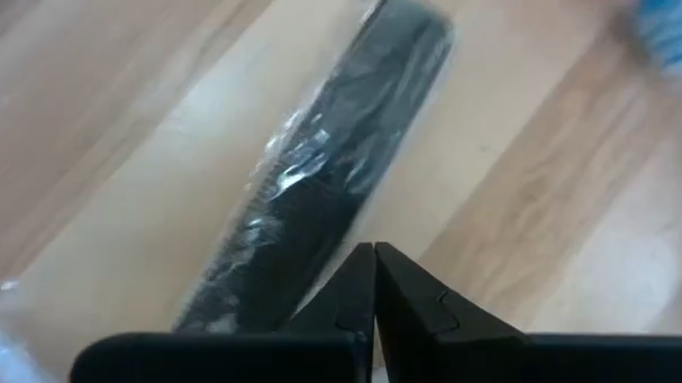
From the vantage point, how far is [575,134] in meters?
0.14

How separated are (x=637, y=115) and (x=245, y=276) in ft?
0.52

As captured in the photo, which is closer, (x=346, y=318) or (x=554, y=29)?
(x=346, y=318)

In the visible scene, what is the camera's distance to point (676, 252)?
14.5 centimetres

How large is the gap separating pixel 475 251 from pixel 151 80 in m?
0.12

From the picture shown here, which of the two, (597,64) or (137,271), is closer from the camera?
(137,271)

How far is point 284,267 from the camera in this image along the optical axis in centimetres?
11.0

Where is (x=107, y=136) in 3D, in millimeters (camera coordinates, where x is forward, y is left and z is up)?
(107, 69, 16)

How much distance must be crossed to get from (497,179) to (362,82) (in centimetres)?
6.0

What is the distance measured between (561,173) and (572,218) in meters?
0.02

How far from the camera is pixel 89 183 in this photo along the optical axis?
106mm

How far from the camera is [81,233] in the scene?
0.346ft

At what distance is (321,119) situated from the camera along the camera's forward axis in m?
0.11

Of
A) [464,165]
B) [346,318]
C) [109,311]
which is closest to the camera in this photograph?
[346,318]

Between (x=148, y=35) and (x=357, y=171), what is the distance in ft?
0.24

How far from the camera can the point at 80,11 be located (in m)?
0.10

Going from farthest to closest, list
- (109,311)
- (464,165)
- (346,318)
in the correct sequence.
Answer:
(464,165) → (109,311) → (346,318)

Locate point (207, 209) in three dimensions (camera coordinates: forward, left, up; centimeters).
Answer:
(10.8, 4.0, -0.5)

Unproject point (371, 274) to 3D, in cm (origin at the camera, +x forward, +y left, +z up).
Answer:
(8.1, -0.7, -1.9)

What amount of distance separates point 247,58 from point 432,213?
79 mm

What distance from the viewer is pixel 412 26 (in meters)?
0.12

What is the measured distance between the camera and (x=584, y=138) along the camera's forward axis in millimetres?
136
